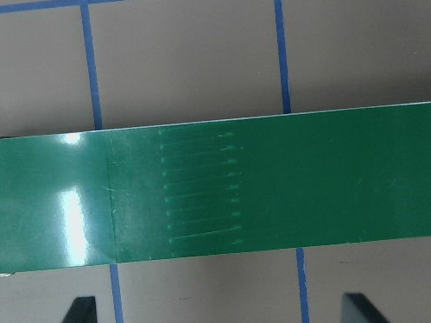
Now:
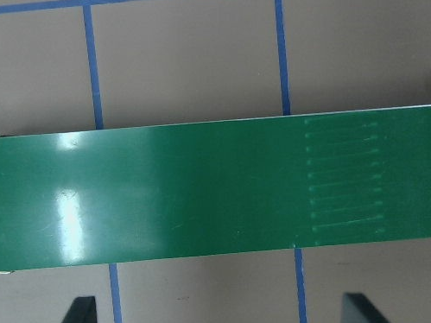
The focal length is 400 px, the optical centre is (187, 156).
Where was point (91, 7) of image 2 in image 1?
[89, 6]
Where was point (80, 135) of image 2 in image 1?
[80, 135]
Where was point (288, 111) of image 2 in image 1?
[289, 110]
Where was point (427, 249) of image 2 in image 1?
[429, 246]
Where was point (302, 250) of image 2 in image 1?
[304, 249]
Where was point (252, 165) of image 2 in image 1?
[253, 164]
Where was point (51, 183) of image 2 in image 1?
[51, 185]
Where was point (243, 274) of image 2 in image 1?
[244, 273]
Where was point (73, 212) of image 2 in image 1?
[74, 214]
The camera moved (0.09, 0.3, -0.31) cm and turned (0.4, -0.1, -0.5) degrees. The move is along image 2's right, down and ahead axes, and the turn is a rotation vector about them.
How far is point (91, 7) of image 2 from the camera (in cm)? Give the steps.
Match in image 1: (89, 6)
Lens distortion: small
With the camera's turn undone = (89, 6) rotated by (-0.4, 0.1, 0.5) degrees = (91, 8)
Shift in y = 8 − 7 = 1 px, too small to triangulate
Estimated depth ≈ 50.7 cm
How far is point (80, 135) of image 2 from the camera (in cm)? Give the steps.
Match in image 1: (80, 135)
Lens distortion: small
With the camera's turn undone = (80, 135) rotated by (-0.4, 0.1, 0.5) degrees = (81, 137)
Shift in y = 137 − 135 = 2 px, too small to triangulate
Estimated depth ≈ 44.3 cm
